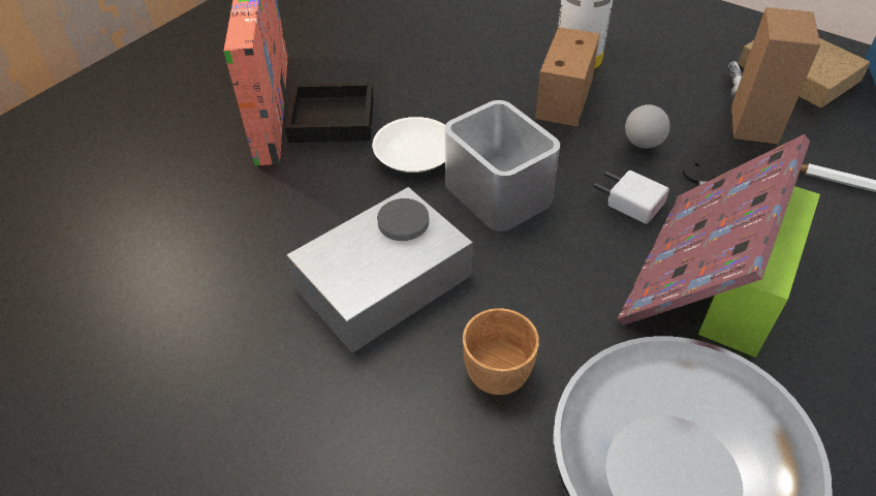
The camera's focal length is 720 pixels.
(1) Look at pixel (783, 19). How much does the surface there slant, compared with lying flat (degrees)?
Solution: 0 degrees
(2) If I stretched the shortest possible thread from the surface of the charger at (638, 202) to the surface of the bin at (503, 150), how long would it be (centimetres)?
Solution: 4 centimetres
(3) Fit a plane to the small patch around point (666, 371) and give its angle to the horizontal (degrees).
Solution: 46 degrees
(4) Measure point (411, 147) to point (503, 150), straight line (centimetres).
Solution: 9 centimetres
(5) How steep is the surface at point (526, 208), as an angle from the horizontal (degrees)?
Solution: 90 degrees
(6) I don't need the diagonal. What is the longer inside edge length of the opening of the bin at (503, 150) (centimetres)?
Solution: 7 centimetres
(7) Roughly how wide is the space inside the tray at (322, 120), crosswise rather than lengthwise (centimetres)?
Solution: 6 centimetres
